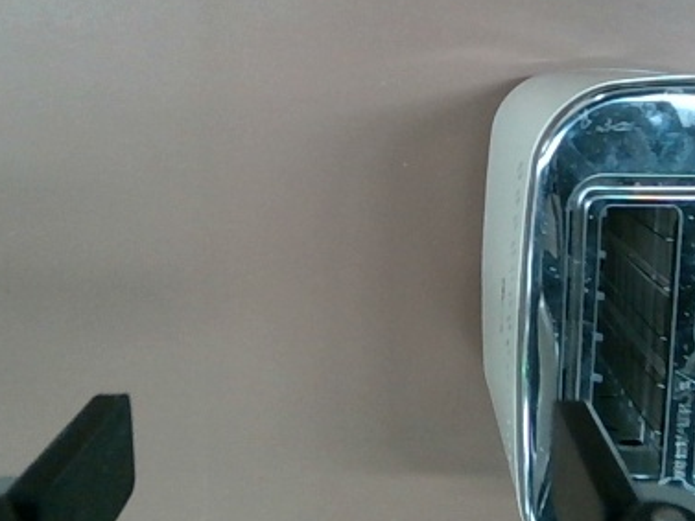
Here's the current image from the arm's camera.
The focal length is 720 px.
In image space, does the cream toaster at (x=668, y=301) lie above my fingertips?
Yes
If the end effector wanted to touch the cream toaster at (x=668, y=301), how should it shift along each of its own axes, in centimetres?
Right by 14 centimetres, down by 3 centimetres, forward by 17 centimetres
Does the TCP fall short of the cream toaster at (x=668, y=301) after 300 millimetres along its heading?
No
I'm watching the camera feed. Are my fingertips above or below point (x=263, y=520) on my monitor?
Above
